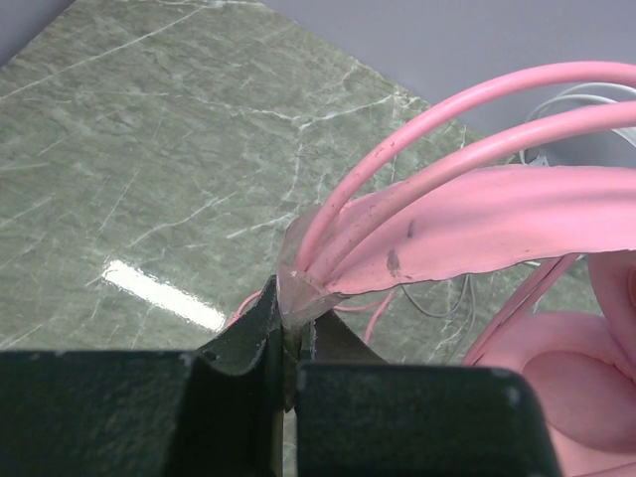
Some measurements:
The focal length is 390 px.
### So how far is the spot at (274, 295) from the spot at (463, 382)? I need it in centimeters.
9.3 centimeters

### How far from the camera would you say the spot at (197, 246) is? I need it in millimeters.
430 millimeters

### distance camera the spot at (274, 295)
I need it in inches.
4.7 inches

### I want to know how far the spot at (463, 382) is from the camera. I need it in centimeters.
3.2 centimeters

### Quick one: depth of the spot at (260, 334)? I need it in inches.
3.5 inches

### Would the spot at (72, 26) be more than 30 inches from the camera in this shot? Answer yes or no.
no

